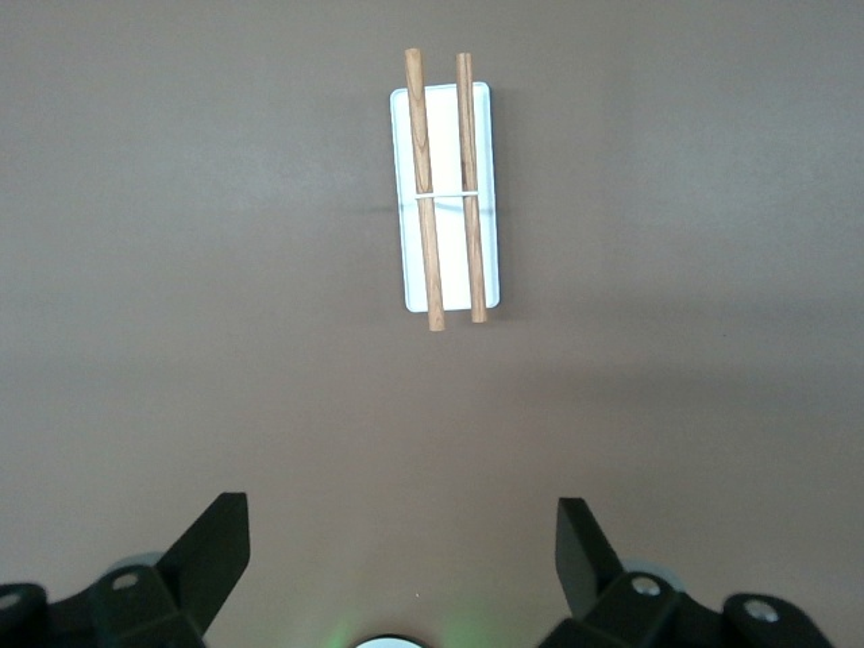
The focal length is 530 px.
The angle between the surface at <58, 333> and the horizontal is 0 degrees.
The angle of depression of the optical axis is 79 degrees.
